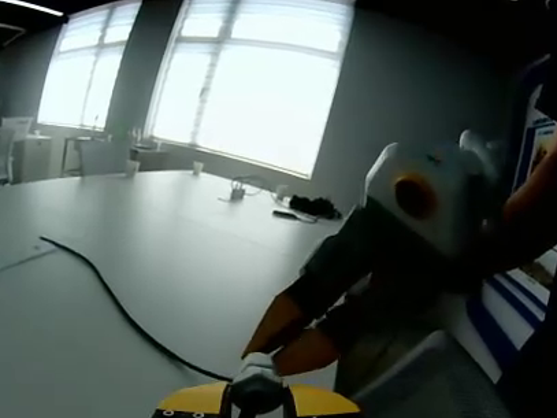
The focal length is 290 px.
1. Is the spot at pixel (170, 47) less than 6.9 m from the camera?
yes
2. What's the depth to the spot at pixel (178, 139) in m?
2.87
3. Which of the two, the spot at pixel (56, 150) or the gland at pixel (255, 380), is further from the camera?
spot at pixel (56, 150)
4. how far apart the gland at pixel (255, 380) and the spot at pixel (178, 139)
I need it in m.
3.07
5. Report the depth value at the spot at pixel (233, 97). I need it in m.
2.67
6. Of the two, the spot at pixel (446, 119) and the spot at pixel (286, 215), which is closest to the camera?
spot at pixel (286, 215)
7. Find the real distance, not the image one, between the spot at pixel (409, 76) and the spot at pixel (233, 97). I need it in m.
1.64
